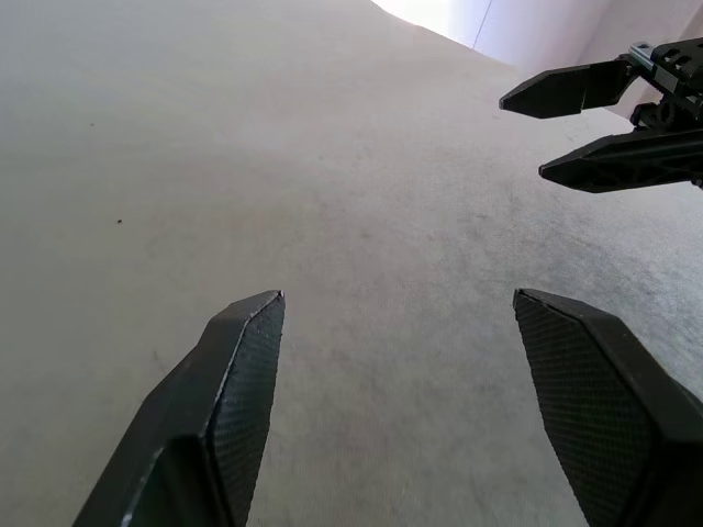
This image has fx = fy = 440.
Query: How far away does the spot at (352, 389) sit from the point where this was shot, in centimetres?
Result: 15.8 cm
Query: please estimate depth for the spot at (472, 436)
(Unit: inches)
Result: 6.1 in
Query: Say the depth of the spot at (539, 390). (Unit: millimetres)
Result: 92 mm
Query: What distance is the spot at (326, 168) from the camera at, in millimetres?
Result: 271 mm
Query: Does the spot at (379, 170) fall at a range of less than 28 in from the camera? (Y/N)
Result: Y
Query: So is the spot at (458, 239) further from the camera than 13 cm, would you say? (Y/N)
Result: Y
